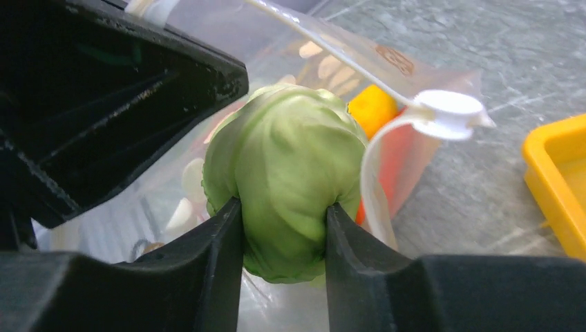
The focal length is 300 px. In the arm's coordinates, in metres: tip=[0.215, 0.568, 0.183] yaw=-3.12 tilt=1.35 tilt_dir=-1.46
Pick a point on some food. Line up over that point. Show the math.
Food: pixel (287, 145)
Where the gripper would land: (286, 202)
Gap right in the image ~ 0.015 m
Gap up in the image ~ 0.010 m
Image right, in the arm's axes = (cos(yaw), sin(yaw)) = (cos(-3.12), sin(-3.12)) = (-1.000, -0.022)
Image up, in the arm's axes = (-sin(yaw), cos(yaw)) = (0.022, -1.000)
Move = gap right * image right + gap up * image up = 0.015 * (-1.000, -0.022) + 0.010 * (0.022, -1.000) = (-0.015, -0.010) m
Goal = tip + move = (0.215, 0.568) + (-0.015, -0.010) = (0.200, 0.558) m
Distance to move = sqrt((-0.015)**2 + (-0.010)**2) = 0.018 m
Lined up already (within 0.02 m)? 0.018 < 0.02, so yes
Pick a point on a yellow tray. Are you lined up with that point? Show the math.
Yellow tray: pixel (554, 148)
Where the gripper would land: (286, 202)
Gap right in the image ~ 0.168 m
Gap up in the image ~ 0.063 m
Image right, in the arm's axes = (cos(yaw), sin(yaw)) = (cos(-3.12), sin(-3.12)) = (-1.000, -0.022)
Image up, in the arm's axes = (-sin(yaw), cos(yaw)) = (0.022, -1.000)
Move = gap right * image right + gap up * image up = 0.168 * (-1.000, -0.022) + 0.063 * (0.022, -1.000) = (-0.167, -0.067) m
Goal = tip + move = (0.215, 0.568) + (-0.167, -0.067) = (0.048, 0.501) m
Distance to move = sqrt((-0.167)**2 + (-0.067)**2) = 0.180 m
Lined up (within 0.02 m)? 0.180 >= 0.02, so no
